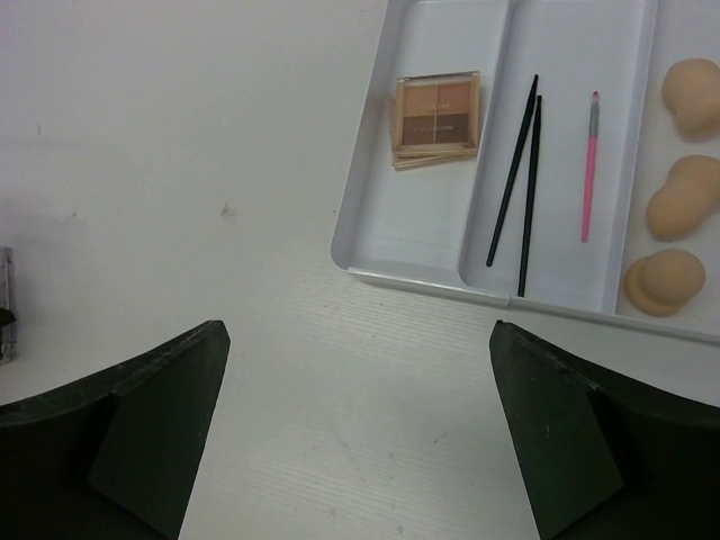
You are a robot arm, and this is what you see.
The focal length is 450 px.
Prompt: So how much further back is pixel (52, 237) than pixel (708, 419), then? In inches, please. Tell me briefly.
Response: Pixel (52, 237) is farther by 16.1 in.

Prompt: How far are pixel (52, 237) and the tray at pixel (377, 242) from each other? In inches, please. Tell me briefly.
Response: About 14.3 in apart.

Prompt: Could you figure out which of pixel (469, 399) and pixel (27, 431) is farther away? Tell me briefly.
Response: Farther: pixel (469, 399)

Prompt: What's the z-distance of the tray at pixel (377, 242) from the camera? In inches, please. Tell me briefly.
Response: Somewhere near 14.4 in.

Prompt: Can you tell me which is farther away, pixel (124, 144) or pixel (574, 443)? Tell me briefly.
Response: Pixel (124, 144) is the more distant one.

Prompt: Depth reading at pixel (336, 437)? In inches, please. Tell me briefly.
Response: Close to 13.5 in.

